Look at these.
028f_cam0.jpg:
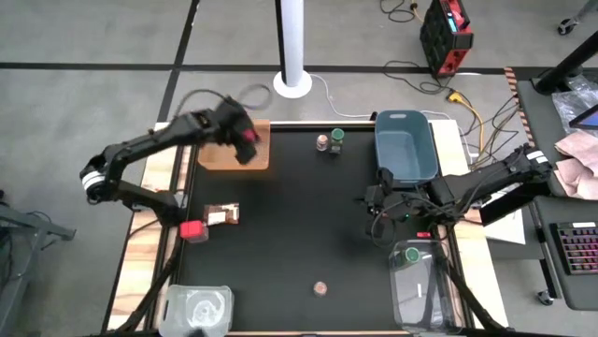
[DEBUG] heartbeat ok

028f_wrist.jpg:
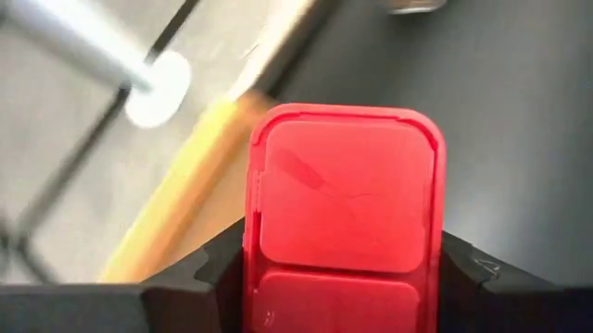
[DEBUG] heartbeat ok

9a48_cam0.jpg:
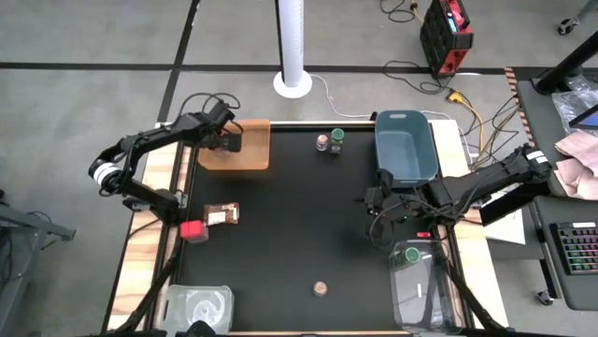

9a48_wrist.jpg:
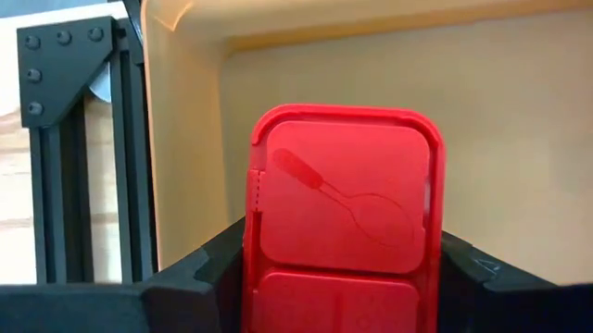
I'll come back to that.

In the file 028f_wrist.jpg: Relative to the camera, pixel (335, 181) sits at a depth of 7 centimeters.
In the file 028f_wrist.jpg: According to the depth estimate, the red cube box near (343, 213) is 7 centimeters from the camera.
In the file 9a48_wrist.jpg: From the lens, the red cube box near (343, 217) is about 7 centimeters away.
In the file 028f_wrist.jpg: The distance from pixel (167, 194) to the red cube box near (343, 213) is 21 centimeters.
